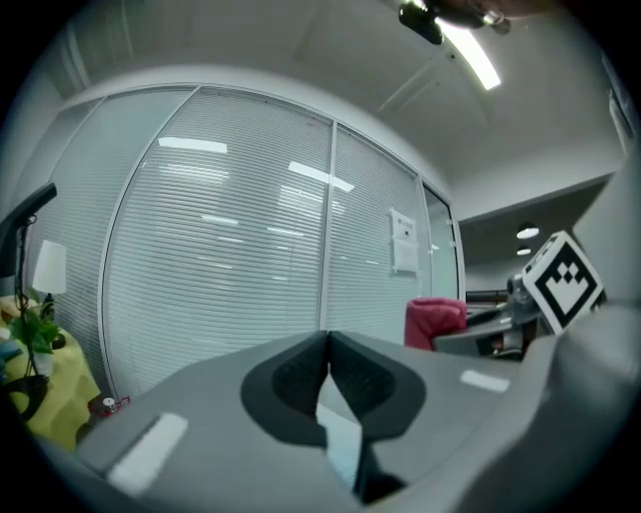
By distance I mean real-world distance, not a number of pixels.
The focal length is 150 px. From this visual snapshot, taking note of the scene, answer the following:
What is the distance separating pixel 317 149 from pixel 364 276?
93.8cm

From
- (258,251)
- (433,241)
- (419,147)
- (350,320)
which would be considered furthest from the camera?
(419,147)

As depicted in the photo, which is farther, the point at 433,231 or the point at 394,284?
the point at 433,231

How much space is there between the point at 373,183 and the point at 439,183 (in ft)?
5.471

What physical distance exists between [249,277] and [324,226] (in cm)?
49.0

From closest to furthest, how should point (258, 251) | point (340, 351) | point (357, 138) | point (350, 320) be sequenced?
point (340, 351) < point (258, 251) < point (350, 320) < point (357, 138)

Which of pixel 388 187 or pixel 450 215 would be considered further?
pixel 450 215

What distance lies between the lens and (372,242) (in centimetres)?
103.2

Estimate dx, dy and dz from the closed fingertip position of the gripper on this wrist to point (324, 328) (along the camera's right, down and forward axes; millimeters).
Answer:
(-5, 345, 665)

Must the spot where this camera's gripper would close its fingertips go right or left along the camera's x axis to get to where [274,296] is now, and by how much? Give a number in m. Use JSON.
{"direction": "left", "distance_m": 0.246}

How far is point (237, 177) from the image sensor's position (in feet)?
2.268

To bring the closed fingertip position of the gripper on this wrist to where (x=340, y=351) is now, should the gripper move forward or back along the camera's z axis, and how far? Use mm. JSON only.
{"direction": "back", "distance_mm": 23}

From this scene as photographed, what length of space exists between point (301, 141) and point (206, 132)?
62.1cm

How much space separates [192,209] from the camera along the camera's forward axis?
579mm

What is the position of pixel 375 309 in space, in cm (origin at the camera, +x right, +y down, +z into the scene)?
(35.3, 37.0, 97.1)

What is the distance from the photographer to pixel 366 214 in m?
1.047

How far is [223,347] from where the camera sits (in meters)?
0.566

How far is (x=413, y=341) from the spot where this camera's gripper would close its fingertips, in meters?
0.129

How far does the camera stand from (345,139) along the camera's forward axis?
3.585 ft

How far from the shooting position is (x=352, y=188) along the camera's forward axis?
102.7 centimetres

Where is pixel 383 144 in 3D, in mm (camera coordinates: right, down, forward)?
(613, -1137, 1293)

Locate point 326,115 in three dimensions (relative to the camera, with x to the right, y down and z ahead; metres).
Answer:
(0.022, -1.200, 1.026)

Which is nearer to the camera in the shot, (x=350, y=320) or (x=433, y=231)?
(x=350, y=320)

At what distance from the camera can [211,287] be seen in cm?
58.6

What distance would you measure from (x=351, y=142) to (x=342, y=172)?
1.335 feet

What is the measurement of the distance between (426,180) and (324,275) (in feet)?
6.299

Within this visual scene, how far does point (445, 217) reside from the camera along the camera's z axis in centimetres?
192.5
